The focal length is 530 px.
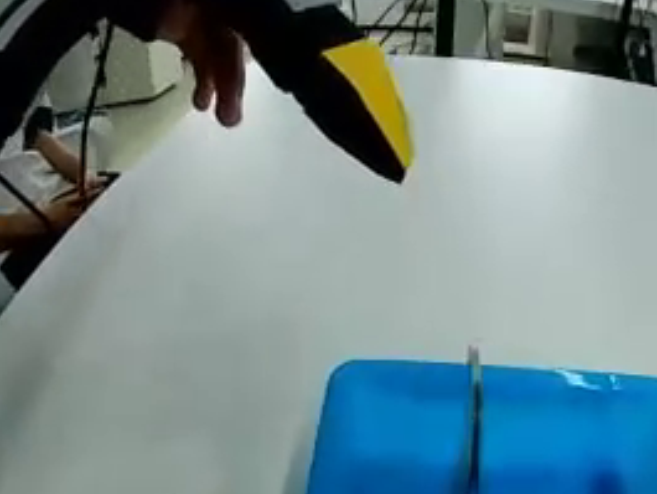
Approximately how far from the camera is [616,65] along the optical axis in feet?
5.854

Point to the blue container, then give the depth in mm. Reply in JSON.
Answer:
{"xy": [626, 470], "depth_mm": 159}

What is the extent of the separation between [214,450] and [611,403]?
15.9cm

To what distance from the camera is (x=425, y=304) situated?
27.1 centimetres

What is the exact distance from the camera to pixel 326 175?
40.5cm

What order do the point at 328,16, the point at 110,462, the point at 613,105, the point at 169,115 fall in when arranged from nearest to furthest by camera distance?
the point at 328,16, the point at 110,462, the point at 613,105, the point at 169,115

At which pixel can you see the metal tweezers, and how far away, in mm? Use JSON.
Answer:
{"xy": [469, 470], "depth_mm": 177}

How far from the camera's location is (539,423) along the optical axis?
165mm

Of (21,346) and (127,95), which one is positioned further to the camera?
(127,95)

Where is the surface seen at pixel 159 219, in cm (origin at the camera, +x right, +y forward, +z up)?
(-12.5, 37.6, 2.4)

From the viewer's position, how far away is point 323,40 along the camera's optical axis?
0.528 feet

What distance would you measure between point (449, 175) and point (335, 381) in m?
0.264

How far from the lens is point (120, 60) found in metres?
3.171

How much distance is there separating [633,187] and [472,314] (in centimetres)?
22.2

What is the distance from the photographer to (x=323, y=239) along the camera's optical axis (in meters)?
0.330

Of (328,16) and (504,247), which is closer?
(328,16)

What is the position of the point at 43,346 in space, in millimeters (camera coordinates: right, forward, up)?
(-173, 277, -47)

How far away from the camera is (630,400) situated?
15.1 cm

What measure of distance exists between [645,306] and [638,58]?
222.1 cm
